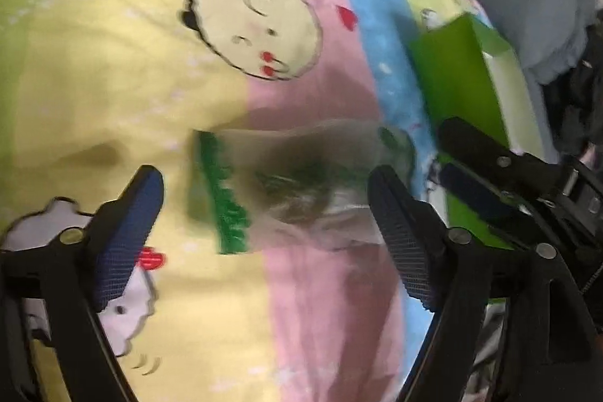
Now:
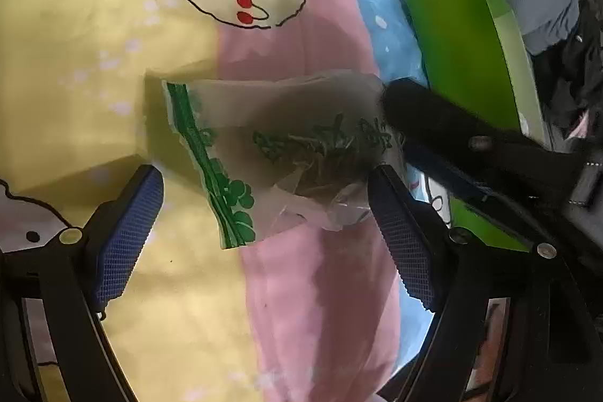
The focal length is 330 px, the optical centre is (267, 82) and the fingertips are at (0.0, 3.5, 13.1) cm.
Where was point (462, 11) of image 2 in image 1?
[460, 53]
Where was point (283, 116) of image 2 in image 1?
[299, 158]
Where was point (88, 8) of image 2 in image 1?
[141, 63]
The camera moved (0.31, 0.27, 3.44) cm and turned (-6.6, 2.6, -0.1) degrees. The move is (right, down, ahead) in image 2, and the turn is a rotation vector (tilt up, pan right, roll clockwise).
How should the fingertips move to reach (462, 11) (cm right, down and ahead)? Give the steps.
In image 1: (460, 53)
Lens distortion: too large to triangulate
Depth by eye ≈ 22.7 cm
Right of the camera ≈ 15.7 cm
Down from the camera ≈ -5.7 cm
From the fingertips = (right, down, depth) - fingertips = (15.7, -5.7, 22.7) - (0.0, 3.5, 13.1) = (15.7, -9.2, 9.6) cm
Would closing now pinch that exact spot? no
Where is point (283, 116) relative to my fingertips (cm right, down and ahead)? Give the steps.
In image 1: (299, 158)
Lens distortion: small
Without the rotation = (299, 158) rotated by (6.6, -2.6, 0.1) degrees = (283, 119)
Disparity in y = 119 - 116 = 3 px, too small to triangulate
Depth by eye ≈ 11.7 cm
Right of the camera = (x - centre x) × depth / focal length = (283 - 267) × 11.7 / 330 = 0.6 cm
Down from the camera = (y - centre y) × depth / focal length = (116 - 82) × 11.7 / 330 = 1.2 cm
From the fingertips = (right, down, depth) - fingertips = (0.6, 1.2, 11.7) - (0.0, 3.5, 13.1) = (0.6, -2.3, -1.4) cm
Would closing now pinch that exact spot? no
